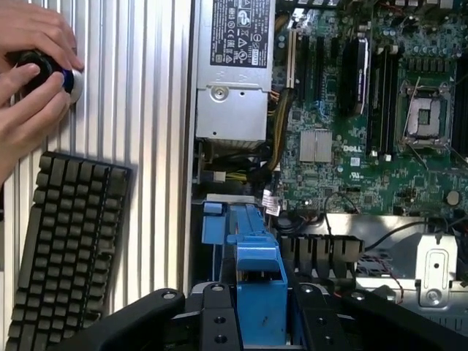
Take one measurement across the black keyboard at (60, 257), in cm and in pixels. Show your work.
Actual size ~ 12.1 cm
Opposite edges: (23, 250), (111, 267)
Size in the image = sqrt((111 - 23)**2 + (267 - 250)**2) = 90 px
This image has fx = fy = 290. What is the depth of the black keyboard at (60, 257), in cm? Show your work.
Distance from the camera = focal length * actual size / size in the image = 290 * 12.1 / 90 = 39.0 cm
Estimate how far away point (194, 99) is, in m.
0.252
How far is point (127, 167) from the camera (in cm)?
42.8
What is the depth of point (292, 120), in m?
0.405
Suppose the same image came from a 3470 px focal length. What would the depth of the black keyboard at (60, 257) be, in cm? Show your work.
Distance from the camera = focal length * actual size / size in the image = 3470 * 12.1 / 90 = 466.5 cm
